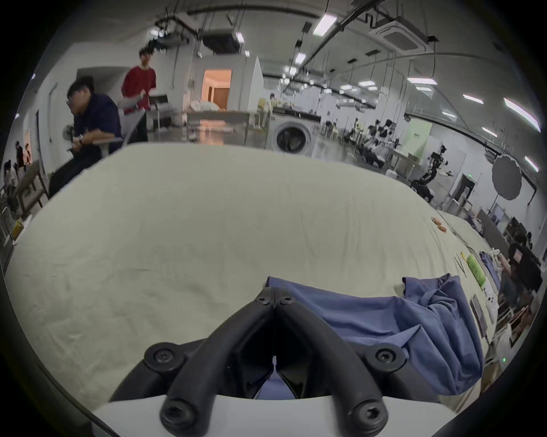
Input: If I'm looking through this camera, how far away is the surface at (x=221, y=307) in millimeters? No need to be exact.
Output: 183 millimetres
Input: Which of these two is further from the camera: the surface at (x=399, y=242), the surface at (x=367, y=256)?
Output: The surface at (x=399, y=242)
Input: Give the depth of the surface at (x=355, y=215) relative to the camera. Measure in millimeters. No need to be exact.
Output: 425 millimetres
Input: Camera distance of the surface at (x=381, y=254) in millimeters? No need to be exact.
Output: 312 millimetres
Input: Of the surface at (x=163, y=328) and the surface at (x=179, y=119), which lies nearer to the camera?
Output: The surface at (x=163, y=328)
